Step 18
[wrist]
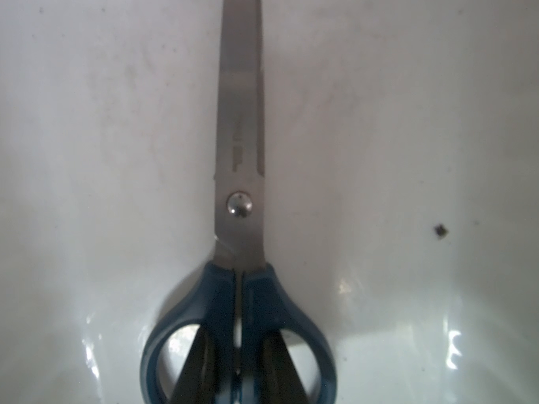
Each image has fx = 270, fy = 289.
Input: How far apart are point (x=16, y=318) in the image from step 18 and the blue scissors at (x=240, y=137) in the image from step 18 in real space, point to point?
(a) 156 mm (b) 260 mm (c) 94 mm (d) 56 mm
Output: (c)
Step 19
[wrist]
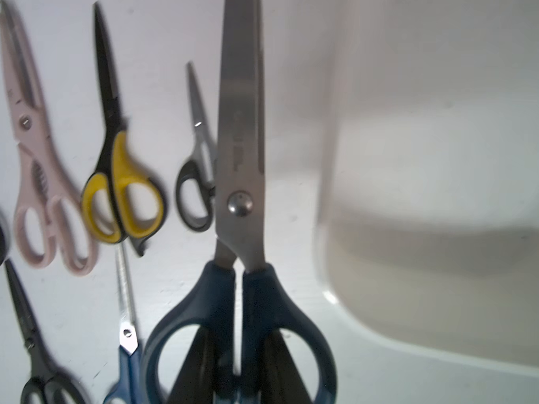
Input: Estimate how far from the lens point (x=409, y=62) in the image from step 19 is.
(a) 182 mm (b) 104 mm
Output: (a)
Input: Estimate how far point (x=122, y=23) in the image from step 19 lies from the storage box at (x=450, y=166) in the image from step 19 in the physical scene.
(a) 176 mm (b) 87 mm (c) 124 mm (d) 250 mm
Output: (d)
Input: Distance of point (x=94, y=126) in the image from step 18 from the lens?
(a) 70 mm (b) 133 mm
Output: (a)
